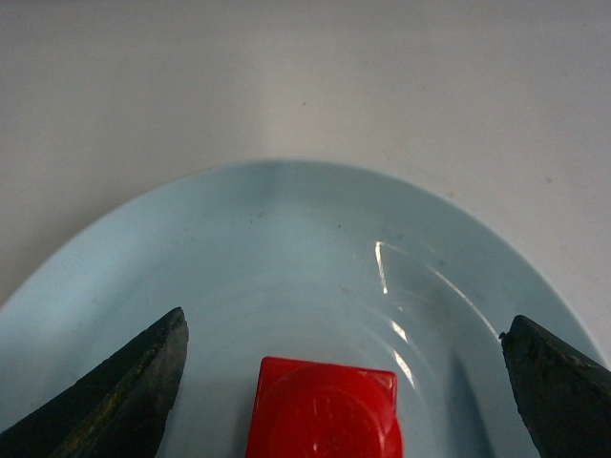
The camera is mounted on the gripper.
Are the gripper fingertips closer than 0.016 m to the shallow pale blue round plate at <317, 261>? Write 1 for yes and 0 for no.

0

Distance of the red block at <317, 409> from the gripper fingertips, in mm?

about 33 mm

